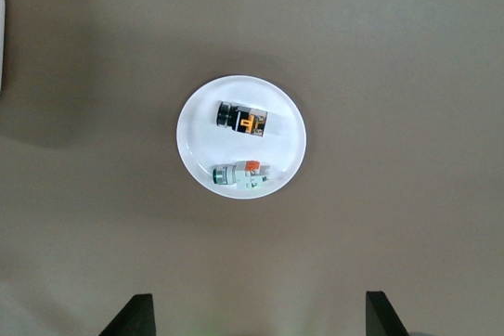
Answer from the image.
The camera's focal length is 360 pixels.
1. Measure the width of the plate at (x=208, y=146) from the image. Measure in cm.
About 18.5 cm, judging by the image.
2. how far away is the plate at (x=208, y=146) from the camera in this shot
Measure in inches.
20.9 in or so.
